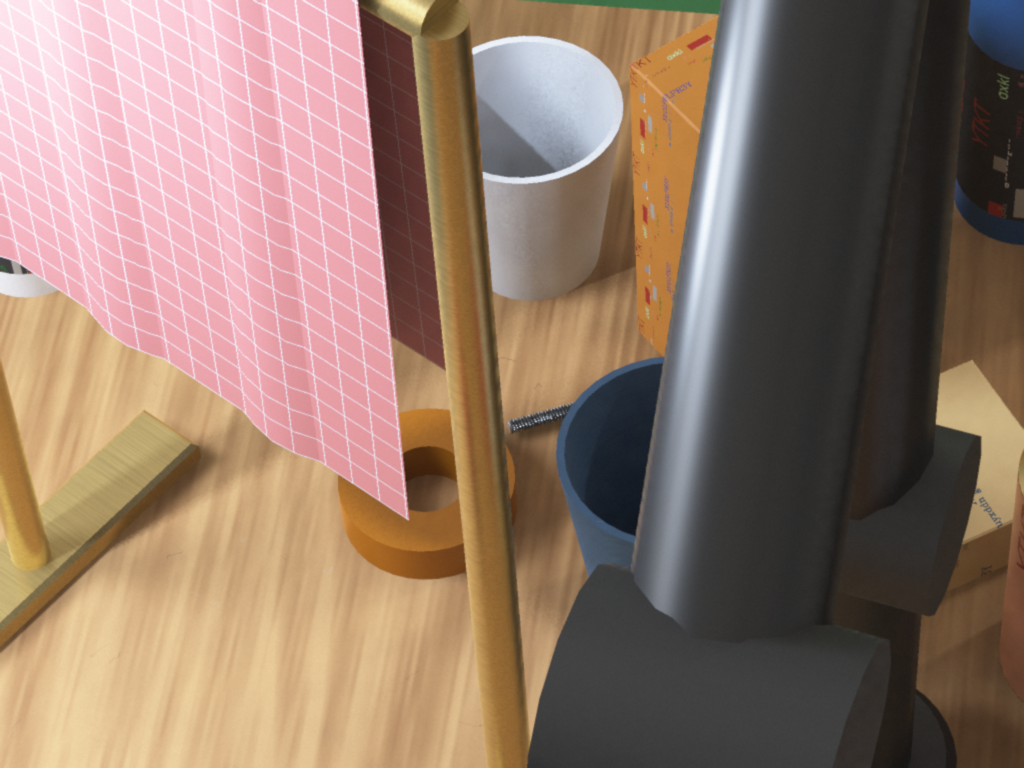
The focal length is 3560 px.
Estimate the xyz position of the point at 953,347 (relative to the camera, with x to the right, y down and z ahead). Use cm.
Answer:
(17.9, -1.5, 144.1)

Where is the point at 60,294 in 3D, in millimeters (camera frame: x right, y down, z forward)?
(-188, -37, 1482)

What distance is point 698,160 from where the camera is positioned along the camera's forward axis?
81.7 centimetres

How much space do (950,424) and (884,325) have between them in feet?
1.08

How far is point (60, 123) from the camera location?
108.4 centimetres

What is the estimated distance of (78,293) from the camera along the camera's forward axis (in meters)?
1.16

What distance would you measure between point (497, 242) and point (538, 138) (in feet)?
0.20

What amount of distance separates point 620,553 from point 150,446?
0.760 ft

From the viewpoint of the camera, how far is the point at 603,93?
143.1cm

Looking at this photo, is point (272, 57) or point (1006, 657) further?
point (1006, 657)

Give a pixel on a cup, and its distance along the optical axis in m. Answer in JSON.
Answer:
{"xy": [540, 134], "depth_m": 1.471}

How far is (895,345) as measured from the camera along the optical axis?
1.07 metres

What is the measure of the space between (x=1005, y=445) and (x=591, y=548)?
0.601ft

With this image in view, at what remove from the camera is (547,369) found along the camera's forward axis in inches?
56.86

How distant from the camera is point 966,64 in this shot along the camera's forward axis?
1420 millimetres

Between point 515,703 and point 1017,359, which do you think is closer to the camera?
point 515,703

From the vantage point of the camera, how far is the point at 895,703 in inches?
48.27

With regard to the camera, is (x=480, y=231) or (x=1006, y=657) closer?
(x=480, y=231)
